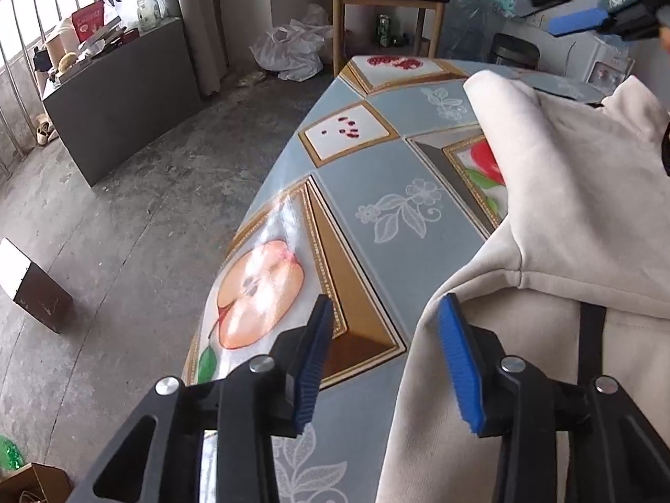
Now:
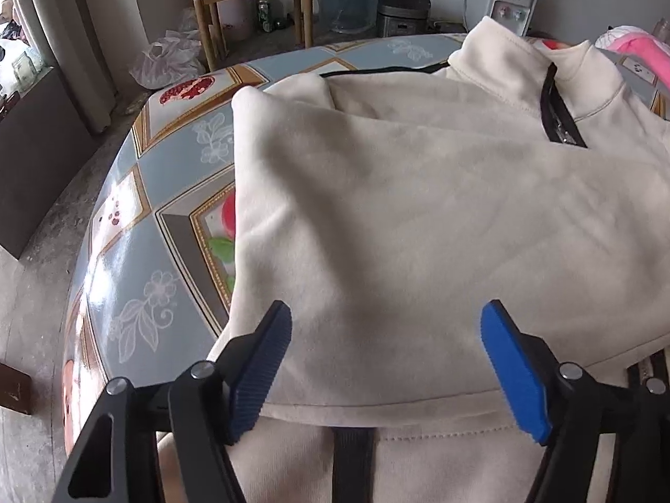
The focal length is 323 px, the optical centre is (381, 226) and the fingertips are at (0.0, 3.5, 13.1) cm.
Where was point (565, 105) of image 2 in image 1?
out of view
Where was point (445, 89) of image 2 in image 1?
[604, 121]
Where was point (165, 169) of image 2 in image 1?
[402, 111]
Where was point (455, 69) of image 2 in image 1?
[608, 110]
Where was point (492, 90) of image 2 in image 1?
[632, 131]
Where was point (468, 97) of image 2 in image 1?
[618, 131]
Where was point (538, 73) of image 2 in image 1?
[662, 125]
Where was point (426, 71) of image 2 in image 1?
[591, 105]
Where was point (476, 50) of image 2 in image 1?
[624, 99]
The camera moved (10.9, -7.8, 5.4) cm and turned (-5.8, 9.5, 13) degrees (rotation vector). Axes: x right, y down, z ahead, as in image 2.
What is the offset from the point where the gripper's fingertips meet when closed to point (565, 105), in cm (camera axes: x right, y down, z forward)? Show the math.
Match in image 1: out of view, so can't triangulate
Depth ~ 24.7 cm
Right of the camera ~ 16.9 cm
Down from the camera ~ -11.1 cm
Offset = (right, down, depth) - fingertips = (16.9, -11.1, 24.7) - (0.0, 3.5, 13.1) = (16.9, -14.6, 11.6) cm
Between the fingers? no
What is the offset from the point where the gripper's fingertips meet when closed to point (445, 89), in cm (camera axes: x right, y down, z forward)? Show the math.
Match in image 1: (604, 121)
Lens distortion: too large to triangulate
Depth ~ 24.1 cm
Right of the camera ~ 5.1 cm
Down from the camera ~ -11.1 cm
Offset = (right, down, depth) - fingertips = (5.1, -11.1, 24.1) - (0.0, 3.5, 13.1) = (5.1, -14.6, 11.0) cm
Between the fingers? no
